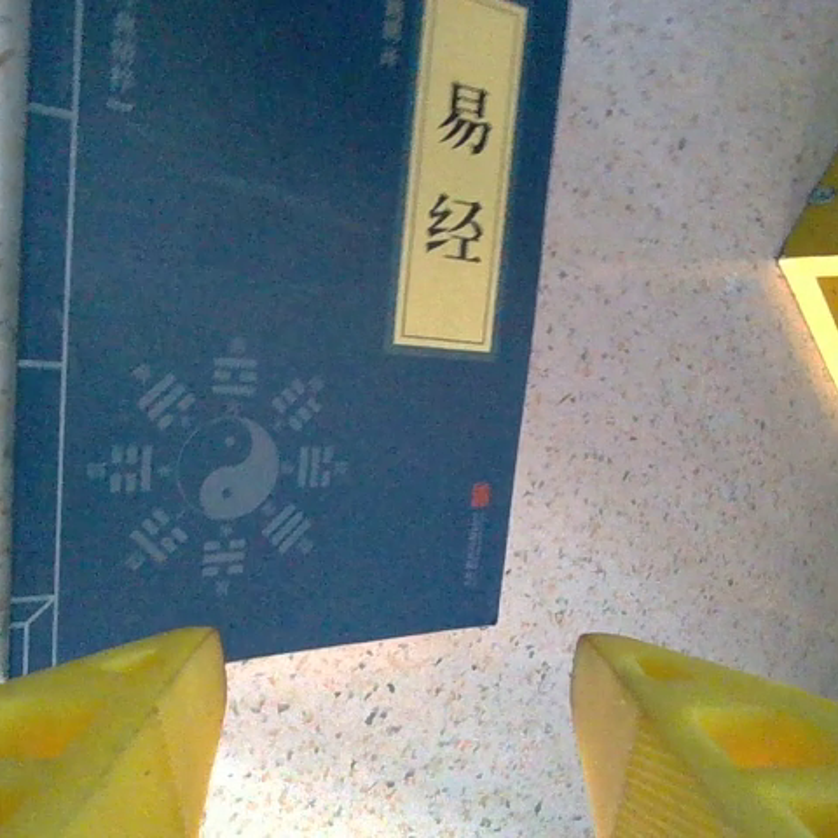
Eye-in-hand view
The axial distance from the jaws to the navy book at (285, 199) is 9.3 cm.
On the wrist cam picture, the navy book is away from where the fingers aim, vertically, by 4.7 cm up.
To line the gripper up with the navy book, it needs to move 2.6 cm to the left.
